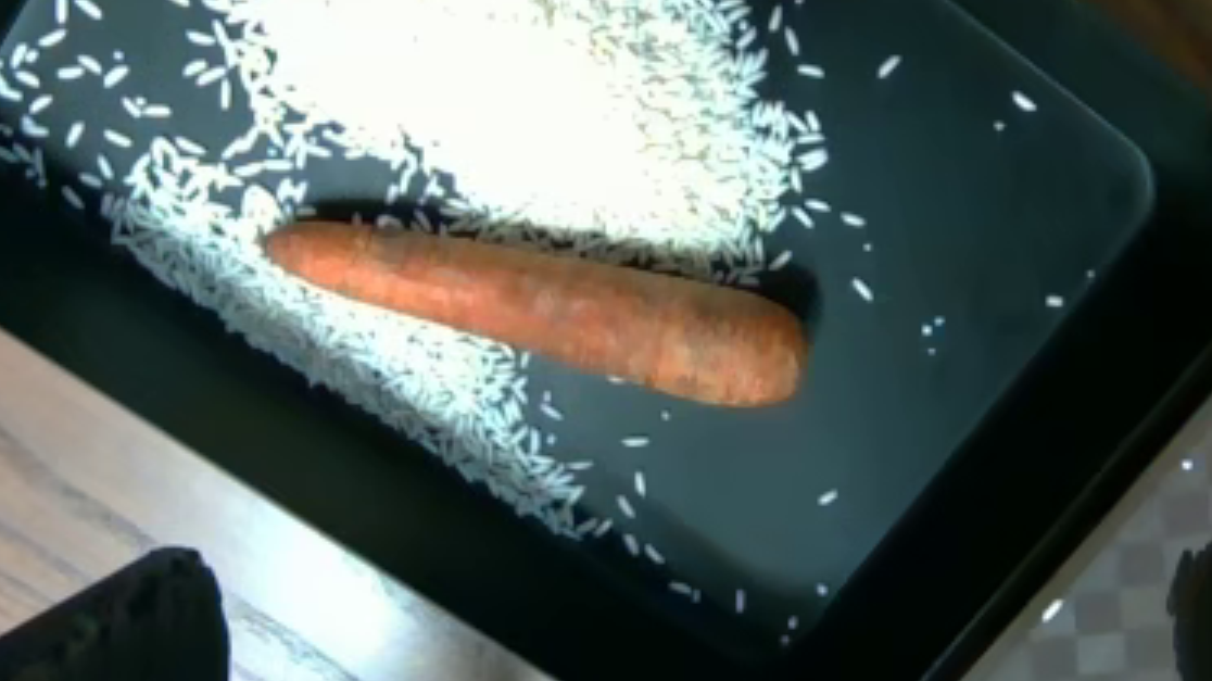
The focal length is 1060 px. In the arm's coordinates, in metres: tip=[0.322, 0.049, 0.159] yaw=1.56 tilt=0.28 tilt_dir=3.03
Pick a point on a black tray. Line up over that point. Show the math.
Black tray: pixel (998, 434)
Where the gripper would land: (670, 244)
Error right in the image ≈ 0.083 m
Error up in the image ≈ -0.048 m
Image right, in the arm's axes = (cos(yaw), sin(yaw)) = (cos(1.56), sin(1.56)) = (0.011, 1.000)
Image up, in the arm's axes = (-sin(yaw), cos(yaw)) = (-1.000, 0.011)
Move = error right × image right + error up × image up = 0.083 × (0.011, 1.000) + (-0.048) × (-1.000, 0.011) = (0.049, 0.082) m
New position = tip + move = (0.322, 0.049) + (0.049, 0.082) = (0.371, 0.131) m
Length of the move = √(0.049² + 0.082²) = 0.096 m
Lined up already (within 0.02 m)? 0.096 ≥ 0.02, so no
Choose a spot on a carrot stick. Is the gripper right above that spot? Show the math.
Carrot stick: pixel (695, 340)
Where the gripper would land: (670, 244)
Error right in the image ≈ 0.005 m
Error up in the image ≈ -0.019 m
Image right, in the arm's axes = (cos(yaw), sin(yaw)) = (cos(1.56), sin(1.56)) = (0.011, 1.000)
Image up, in the arm's axes = (-sin(yaw), cos(yaw)) = (-1.000, 0.011)
Move = error right × image right + error up × image up = 0.005 × (0.011, 1.000) + (-0.019) × (-1.000, 0.011) = (0.019, 0.005) m
New position = tip + move = (0.322, 0.049) + (0.019, 0.005) = (0.341, 0.054) m
Length of the move = √(0.019² + 0.005²) = 0.01965 m
Lined up (within 0.02 m)? 0.01965 < 0.02, so yes
